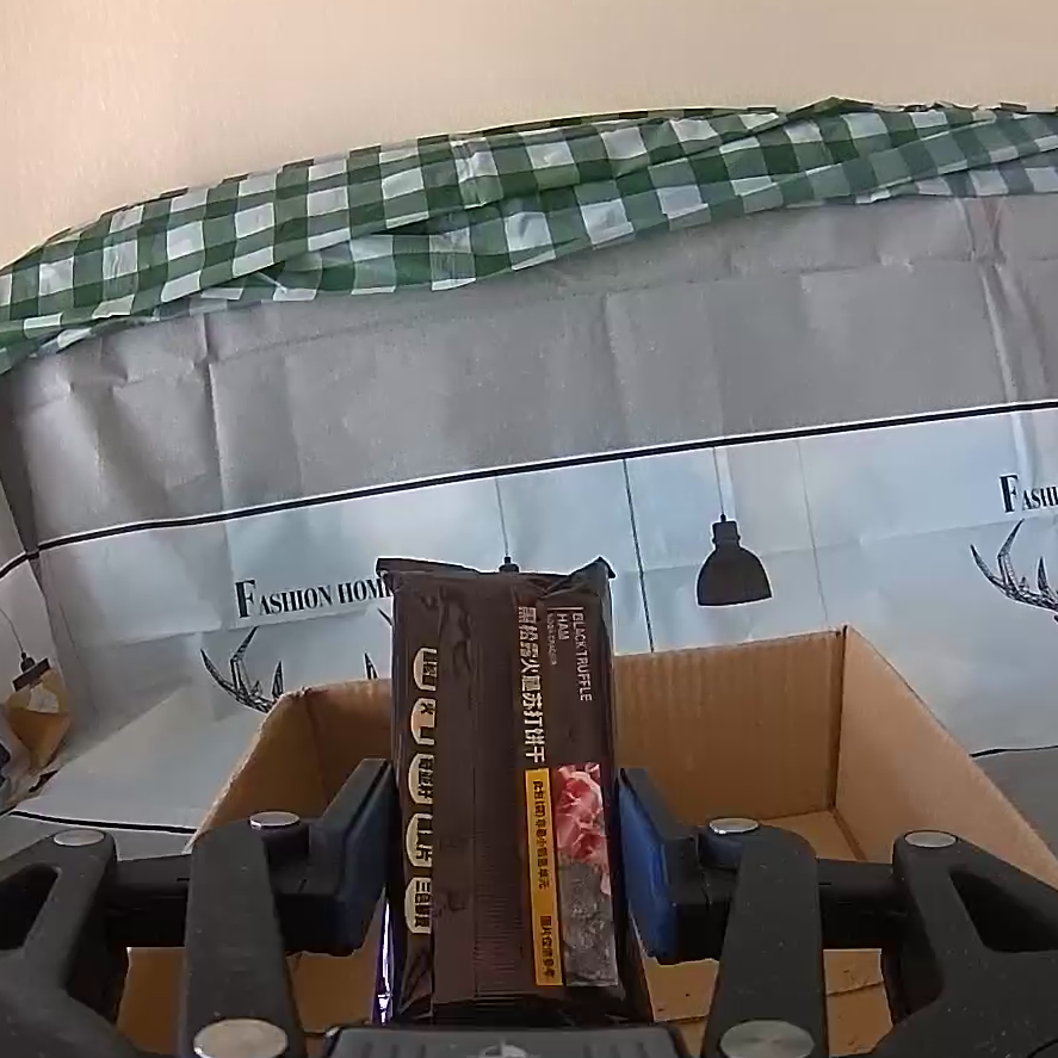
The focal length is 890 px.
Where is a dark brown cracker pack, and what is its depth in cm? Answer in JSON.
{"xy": [503, 791], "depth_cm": 12.9}
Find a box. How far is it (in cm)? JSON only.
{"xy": [921, 719], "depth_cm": 32.2}
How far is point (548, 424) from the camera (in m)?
0.677
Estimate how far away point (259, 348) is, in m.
0.684
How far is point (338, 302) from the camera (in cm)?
67.3
